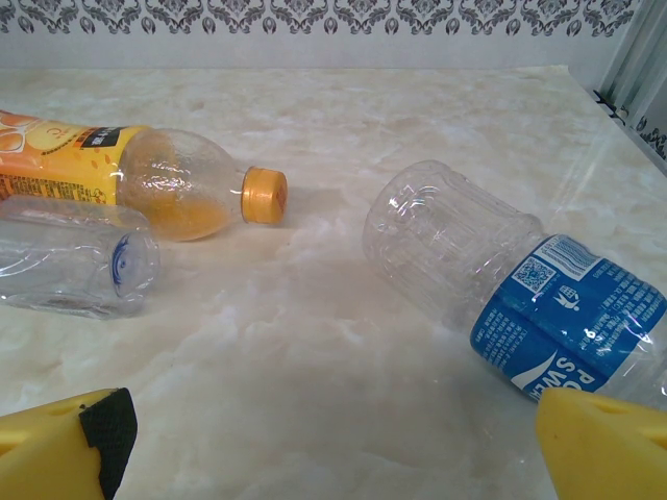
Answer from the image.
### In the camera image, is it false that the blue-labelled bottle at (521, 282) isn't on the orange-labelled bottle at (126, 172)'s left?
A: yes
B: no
B

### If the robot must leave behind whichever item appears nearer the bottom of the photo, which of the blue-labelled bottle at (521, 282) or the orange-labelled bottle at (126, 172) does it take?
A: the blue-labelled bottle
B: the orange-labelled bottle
B

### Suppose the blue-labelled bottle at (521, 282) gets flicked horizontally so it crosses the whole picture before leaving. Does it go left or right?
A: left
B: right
A

